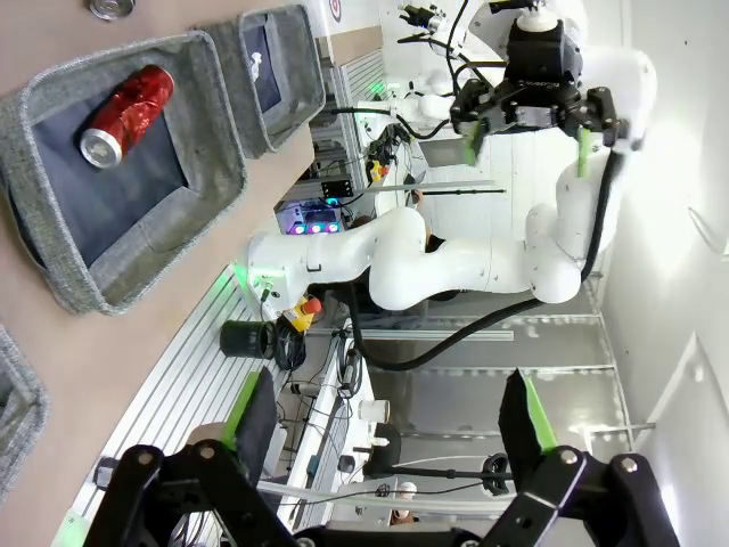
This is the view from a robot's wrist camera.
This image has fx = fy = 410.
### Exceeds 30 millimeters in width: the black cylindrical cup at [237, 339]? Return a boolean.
true

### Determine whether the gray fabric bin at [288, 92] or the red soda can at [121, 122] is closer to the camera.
red soda can

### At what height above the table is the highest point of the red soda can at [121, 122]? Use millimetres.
55

